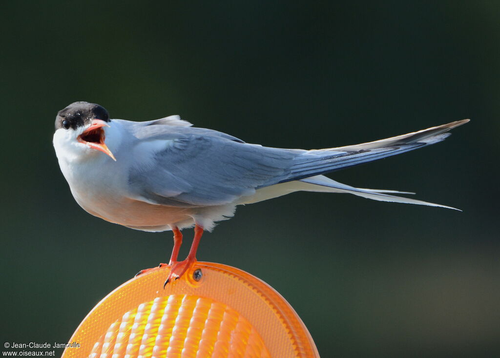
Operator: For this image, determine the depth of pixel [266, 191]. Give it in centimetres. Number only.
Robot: 80.9
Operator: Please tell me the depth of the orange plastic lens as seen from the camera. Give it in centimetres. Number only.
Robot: 66.4
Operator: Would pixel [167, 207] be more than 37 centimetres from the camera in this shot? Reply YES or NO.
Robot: YES
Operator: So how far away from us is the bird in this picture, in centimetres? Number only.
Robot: 77.9
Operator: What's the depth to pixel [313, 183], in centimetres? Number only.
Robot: 79.3
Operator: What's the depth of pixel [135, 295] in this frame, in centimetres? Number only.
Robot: 69.3
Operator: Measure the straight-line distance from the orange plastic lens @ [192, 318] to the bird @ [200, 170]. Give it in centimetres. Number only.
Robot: 15.4
